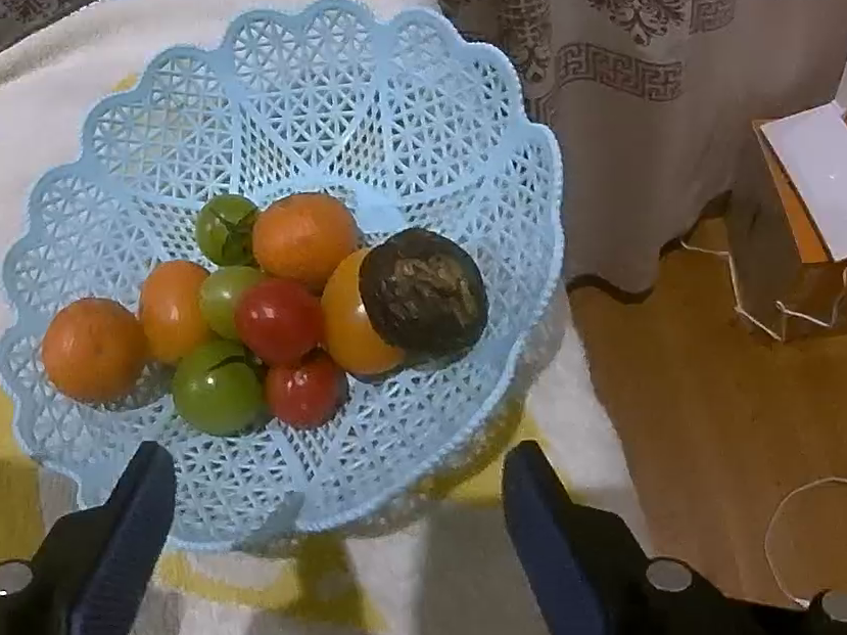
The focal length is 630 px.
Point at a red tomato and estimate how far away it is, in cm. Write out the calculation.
Location: (280, 314)
Edge pixels: (248, 289), (310, 351)
Apparent span = sqrt((310 - 248)^2 + (351 - 289)^2) = 88 px
Actual span: about 2.8 cm
Depth = focal length * actual span / apparent span = 630 * 2.8 / 88 = 20.0 cm
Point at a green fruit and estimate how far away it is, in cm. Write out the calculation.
Location: (218, 383)
Edge pixels: (197, 349), (237, 432)
Apparent span = sqrt((237 - 197)^2 + (432 - 349)^2) = 92 px
Actual span: about 3.2 cm
Depth = focal length * actual span / apparent span = 630 * 3.2 / 92 = 21.9 cm
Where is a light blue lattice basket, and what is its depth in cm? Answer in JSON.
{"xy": [400, 116], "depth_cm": 24.8}
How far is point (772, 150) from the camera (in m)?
0.674
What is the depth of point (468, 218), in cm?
22.3
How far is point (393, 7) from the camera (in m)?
0.307
